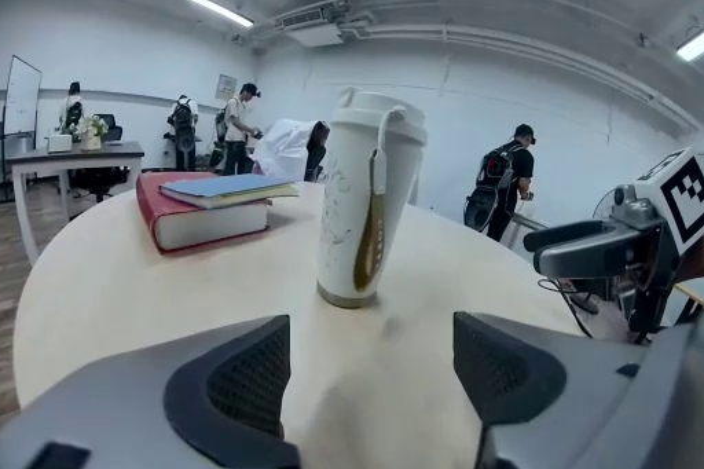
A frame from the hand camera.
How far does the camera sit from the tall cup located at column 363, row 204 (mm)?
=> roughly 170 millimeters
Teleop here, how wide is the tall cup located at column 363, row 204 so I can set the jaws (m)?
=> roughly 0.070 meters
